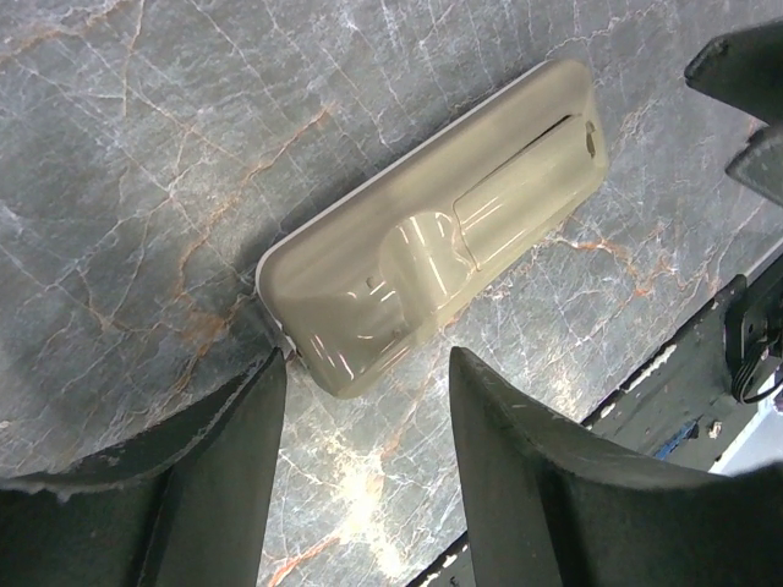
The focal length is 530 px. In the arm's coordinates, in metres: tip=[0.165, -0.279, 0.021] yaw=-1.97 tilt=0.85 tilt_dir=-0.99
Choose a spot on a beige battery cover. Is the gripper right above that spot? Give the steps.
Beige battery cover: pixel (385, 265)
Spot straight below the gripper: (363, 361)
Offset right in the picture ≈ 0.004 m
Offset up in the picture ≈ 0.028 m
Picture right, in the arm's axes = (cos(yaw), sin(yaw)) = (cos(-1.97), sin(-1.97)) = (-0.389, -0.921)
Picture up, in the arm's axes = (-sin(yaw), cos(yaw)) = (0.921, -0.389)
Move = offset right × picture right + offset up × picture up = 0.004 × (-0.389, -0.921) + 0.028 × (0.921, -0.389) = (0.024, -0.015) m
New position = tip + move = (0.165, -0.279) + (0.024, -0.015) = (0.189, -0.294) m
Length of the move = √(0.024² + (-0.015)²) = 0.028 m
Lined up (within 0.02 m)? 0.028 ≥ 0.02, so no
